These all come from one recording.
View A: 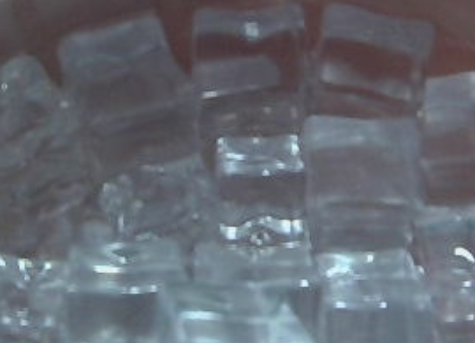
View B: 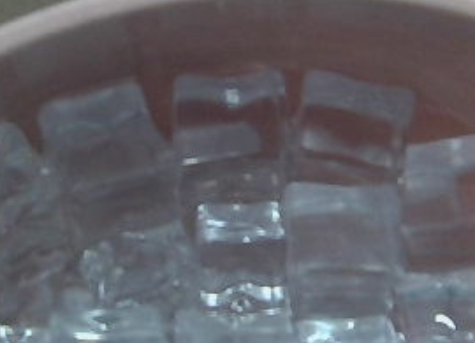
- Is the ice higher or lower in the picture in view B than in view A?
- lower
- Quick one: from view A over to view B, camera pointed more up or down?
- up
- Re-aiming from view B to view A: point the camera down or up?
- down
